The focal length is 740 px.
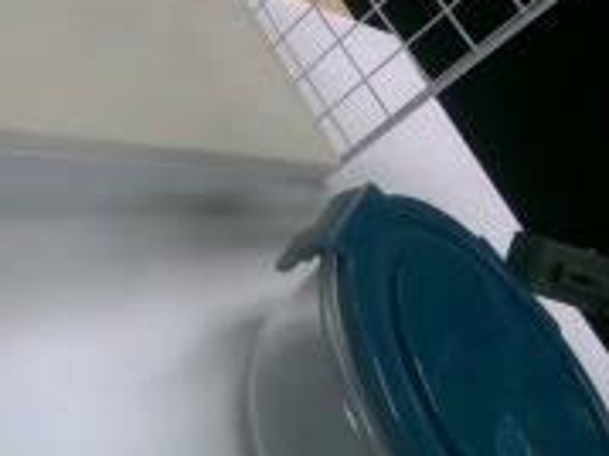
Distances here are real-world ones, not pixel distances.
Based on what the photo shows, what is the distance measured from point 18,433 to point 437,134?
1.482 feet

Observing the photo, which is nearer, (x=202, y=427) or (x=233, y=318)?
(x=202, y=427)

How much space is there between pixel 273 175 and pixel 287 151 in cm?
1.3

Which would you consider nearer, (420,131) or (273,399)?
(273,399)

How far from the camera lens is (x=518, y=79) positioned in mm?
1286

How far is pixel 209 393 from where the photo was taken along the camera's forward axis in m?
0.24

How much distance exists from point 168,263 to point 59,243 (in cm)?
4.5

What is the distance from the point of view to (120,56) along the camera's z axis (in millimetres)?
289

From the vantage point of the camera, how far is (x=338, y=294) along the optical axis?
0.713 feet

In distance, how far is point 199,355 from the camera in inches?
9.68

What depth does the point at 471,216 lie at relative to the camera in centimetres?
53.3

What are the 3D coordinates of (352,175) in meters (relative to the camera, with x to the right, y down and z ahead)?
(0.025, -0.030, 0.420)

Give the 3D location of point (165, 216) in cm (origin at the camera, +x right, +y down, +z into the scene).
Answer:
(-5.3, -0.4, 27.4)

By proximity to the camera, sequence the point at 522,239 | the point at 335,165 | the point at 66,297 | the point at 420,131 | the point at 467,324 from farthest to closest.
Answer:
the point at 420,131
the point at 335,165
the point at 522,239
the point at 467,324
the point at 66,297

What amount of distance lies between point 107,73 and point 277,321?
0.11m

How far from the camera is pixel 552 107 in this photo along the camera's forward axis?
1262 mm

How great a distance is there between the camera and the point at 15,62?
0.24 m

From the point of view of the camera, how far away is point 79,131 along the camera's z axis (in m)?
0.25

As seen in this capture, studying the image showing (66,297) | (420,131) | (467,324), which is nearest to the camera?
(66,297)

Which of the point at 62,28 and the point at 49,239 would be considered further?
the point at 62,28

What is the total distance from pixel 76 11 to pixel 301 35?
215mm

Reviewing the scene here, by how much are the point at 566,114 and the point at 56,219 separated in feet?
3.78

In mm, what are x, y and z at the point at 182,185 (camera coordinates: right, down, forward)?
(-50, -17, 294)
